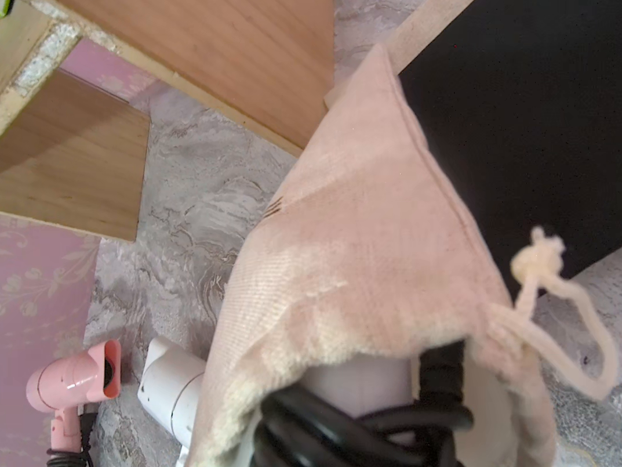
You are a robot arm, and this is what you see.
- Measure the straight-line distance from the pale pink hair dryer @ (73, 383) to the surface at (141, 446).
- Around 11.9 centimeters
- Does the pale pink hair dryer @ (73, 383) fall at a range of less than 40 centimeters from the camera? Yes or no?
- No
- Along the viewing direction, how far away is the surface at (581, 48)?
- Around 22.5 centimeters
- In this picture, how far from the camera is the surface at (3, 353)?
- Around 65.9 centimeters
